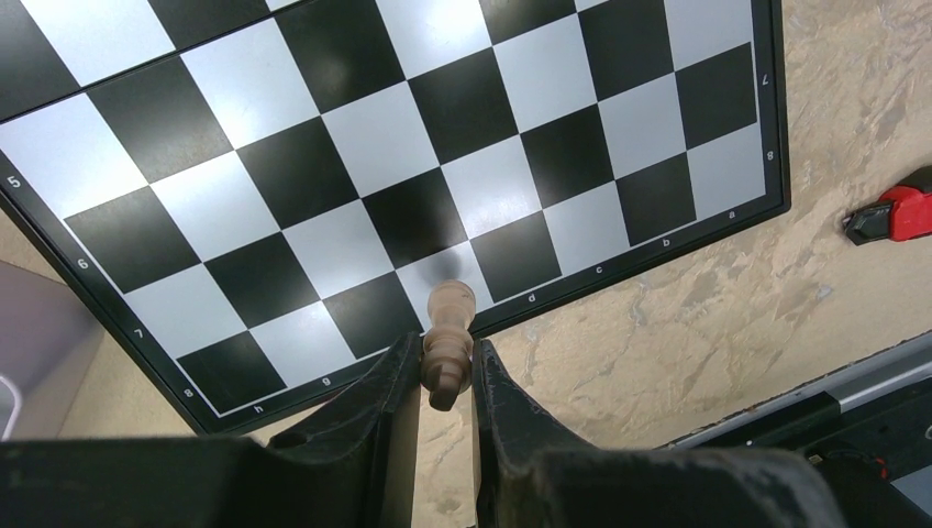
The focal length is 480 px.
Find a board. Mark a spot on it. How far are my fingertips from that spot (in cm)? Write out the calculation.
Where the fingertips would meet: at (448, 344), depth ≈ 14.8 cm
Board: at (279, 158), depth ≈ 16.5 cm
Ahead = object depth − fingertip depth = 16.5 − 14.8 = 1.7 cm
Right of the fingertips ≈ -6.0 cm
Down from the fingertips ≈ -6.2 cm
Straight-line distance = √(ahead² + right² + down²) = √(1.7² + (-6.0)² + (-6.2)²) = 8.8 cm
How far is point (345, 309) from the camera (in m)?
0.192
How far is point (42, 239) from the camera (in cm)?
16.2
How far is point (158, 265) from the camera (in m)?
0.172
